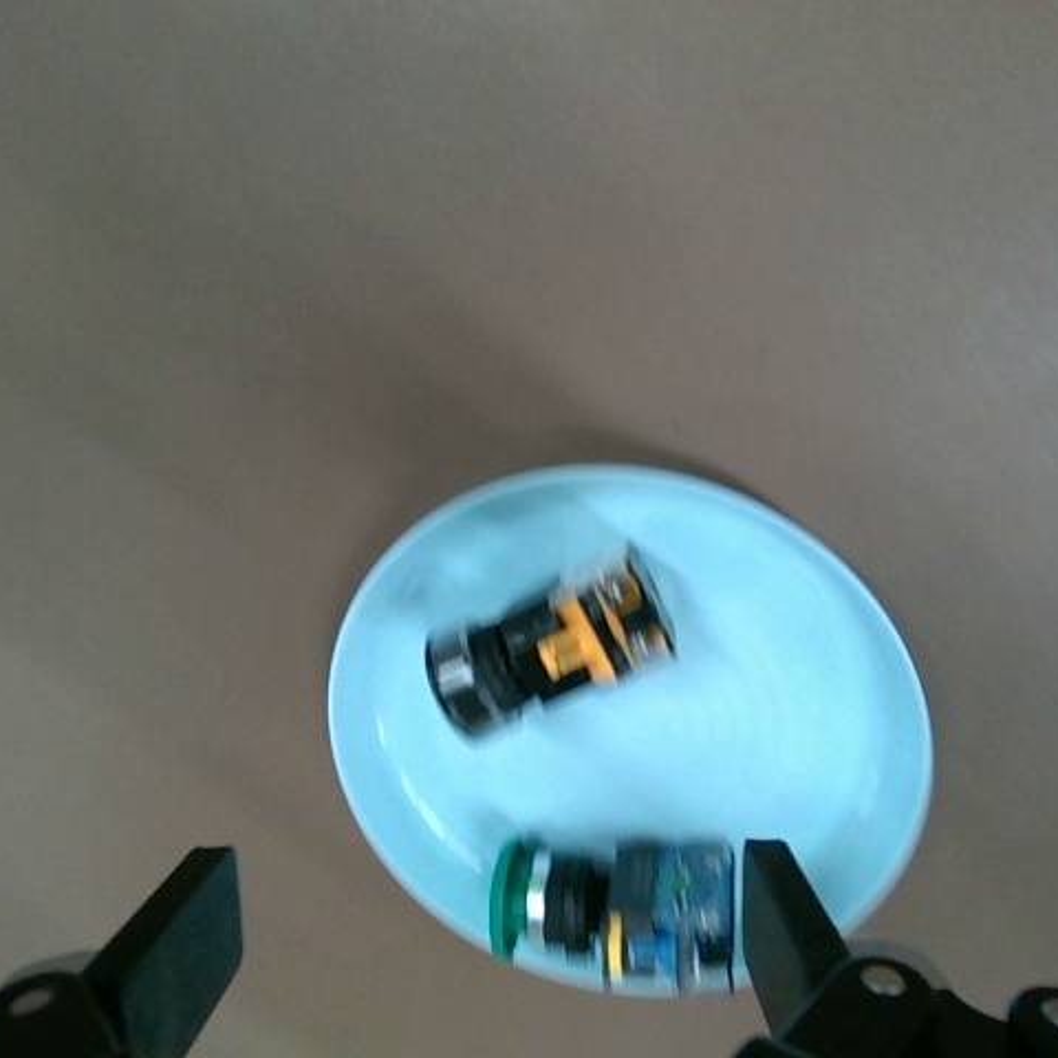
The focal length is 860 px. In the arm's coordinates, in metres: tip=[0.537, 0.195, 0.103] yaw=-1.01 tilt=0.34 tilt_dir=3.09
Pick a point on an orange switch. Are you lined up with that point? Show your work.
Orange switch: at (547, 653)
Where the gripper would land: (564, 670)
Error right in the image ≈ -0.004 m
Error up in the image ≈ 0.005 m
Image right, in the arm's axes = (cos(yaw), sin(yaw)) = (cos(-1.01), sin(-1.01)) = (0.532, -0.847)
Image up, in the arm's axes = (-sin(yaw), cos(yaw)) = (0.847, 0.532)
Move = error right × image right + error up × image up = -0.004 × (0.532, -0.847) + 0.005 × (0.847, 0.532) = (0.002, 0.006) m
New position = tip + move = (0.537, 0.195) + (0.002, 0.006) = (0.539, 0.201) m
Length of the move = √(0.002² + 0.006²) = 0.006 m
Lined up (within 0.02 m)? 0.006 < 0.02, so yes
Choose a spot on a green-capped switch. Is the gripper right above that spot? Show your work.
Green-capped switch: at (616, 904)
Where the gripper would land: (564, 670)
Error right in the image ≈ 0.014 m
Error up in the image ≈ -0.087 m
Image right, in the arm's axes = (cos(yaw), sin(yaw)) = (cos(-1.01), sin(-1.01)) = (0.532, -0.847)
Image up, in the arm's axes = (-sin(yaw), cos(yaw)) = (0.847, 0.532)
Move = error right × image right + error up × image up = 0.014 × (0.532, -0.847) + (-0.087) × (0.847, 0.532) = (-0.066, -0.058) m
New position = tip + move = (0.537, 0.195) + (-0.066, -0.058) = (0.471, 0.137) m
Length of the move = √((-0.066)² + (-0.058)²) = 0.088 m
Lined up (within 0.02 m)? 0.088 ≥ 0.02, so no
